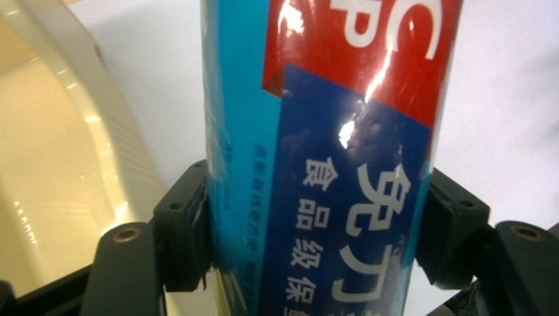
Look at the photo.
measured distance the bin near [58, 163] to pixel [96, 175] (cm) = 4.0
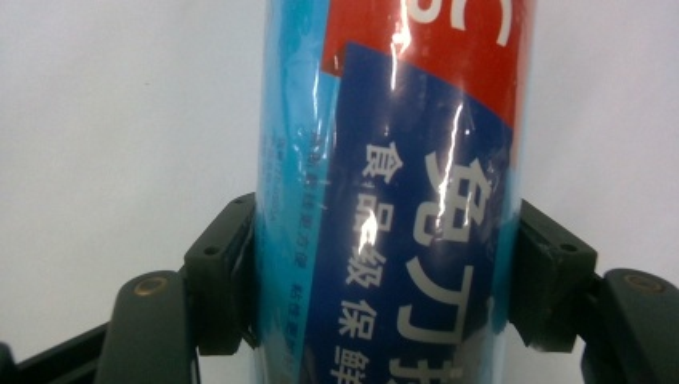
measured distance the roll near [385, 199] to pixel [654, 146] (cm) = 14.7
